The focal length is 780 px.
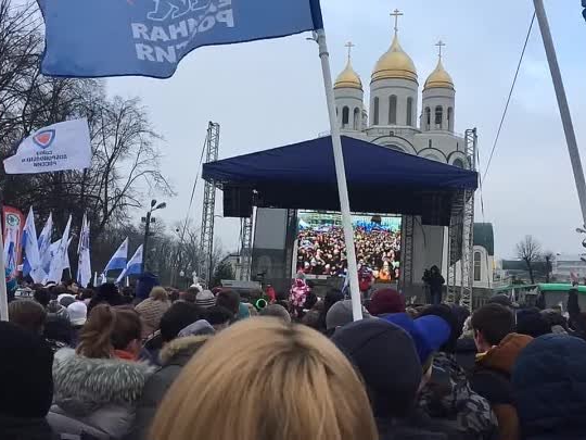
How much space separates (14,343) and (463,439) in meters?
1.70

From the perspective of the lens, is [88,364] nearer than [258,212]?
Yes

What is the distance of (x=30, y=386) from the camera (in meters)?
2.12

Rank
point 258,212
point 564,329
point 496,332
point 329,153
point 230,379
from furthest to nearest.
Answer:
point 258,212, point 329,153, point 564,329, point 496,332, point 230,379

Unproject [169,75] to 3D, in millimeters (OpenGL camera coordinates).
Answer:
(-787, 923, -4983)

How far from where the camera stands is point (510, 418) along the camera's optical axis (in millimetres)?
3204

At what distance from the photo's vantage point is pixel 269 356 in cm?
125

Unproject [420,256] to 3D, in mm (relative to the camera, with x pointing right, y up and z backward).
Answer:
(5484, -1586, -33267)

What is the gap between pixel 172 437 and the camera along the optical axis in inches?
48.0

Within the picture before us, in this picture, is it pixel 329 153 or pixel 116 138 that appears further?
pixel 116 138

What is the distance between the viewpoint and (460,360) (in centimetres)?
515

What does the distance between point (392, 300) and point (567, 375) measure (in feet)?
8.43

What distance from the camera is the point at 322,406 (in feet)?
3.91

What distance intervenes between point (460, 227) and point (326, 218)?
6.13 m

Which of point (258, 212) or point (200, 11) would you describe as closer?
point (200, 11)

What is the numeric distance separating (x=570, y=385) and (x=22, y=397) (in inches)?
71.7

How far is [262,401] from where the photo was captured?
1.19 metres

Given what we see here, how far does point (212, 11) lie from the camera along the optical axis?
4949 mm

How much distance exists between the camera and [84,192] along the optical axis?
35.5m

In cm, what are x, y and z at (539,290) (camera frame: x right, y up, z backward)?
(1007, -288, -3147)

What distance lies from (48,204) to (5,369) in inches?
1371

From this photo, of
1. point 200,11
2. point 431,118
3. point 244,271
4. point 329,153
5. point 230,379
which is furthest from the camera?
point 431,118

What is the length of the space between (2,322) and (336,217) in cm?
2948
